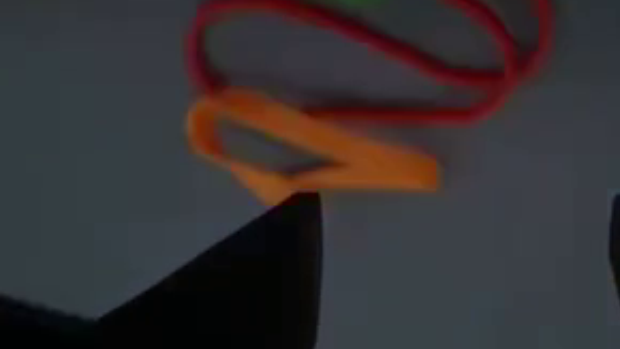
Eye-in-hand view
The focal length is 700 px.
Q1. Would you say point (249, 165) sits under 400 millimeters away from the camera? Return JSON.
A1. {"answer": true}

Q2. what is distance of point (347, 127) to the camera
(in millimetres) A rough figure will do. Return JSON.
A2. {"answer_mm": 164}

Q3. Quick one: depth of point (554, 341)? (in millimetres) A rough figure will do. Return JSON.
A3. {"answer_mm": 209}

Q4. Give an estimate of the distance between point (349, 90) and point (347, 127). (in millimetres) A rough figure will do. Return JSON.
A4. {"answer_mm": 12}

